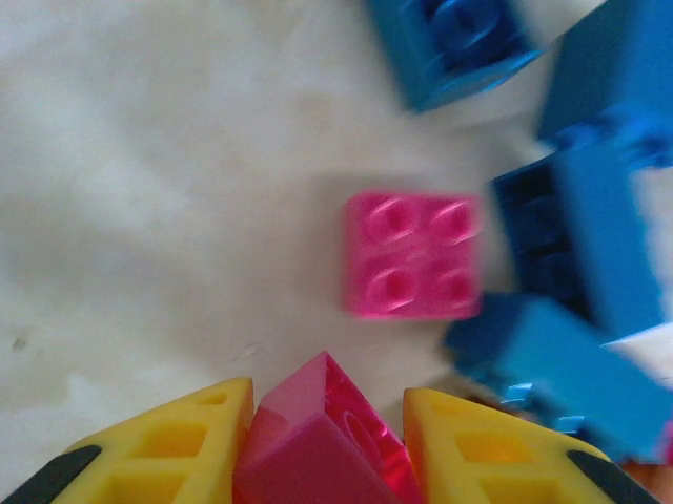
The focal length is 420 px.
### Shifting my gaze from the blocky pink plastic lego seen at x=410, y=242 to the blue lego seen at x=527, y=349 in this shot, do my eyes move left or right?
right

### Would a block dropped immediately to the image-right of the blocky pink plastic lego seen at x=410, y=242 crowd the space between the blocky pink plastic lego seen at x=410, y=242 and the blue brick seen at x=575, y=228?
yes

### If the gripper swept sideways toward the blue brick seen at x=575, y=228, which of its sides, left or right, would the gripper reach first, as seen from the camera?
left

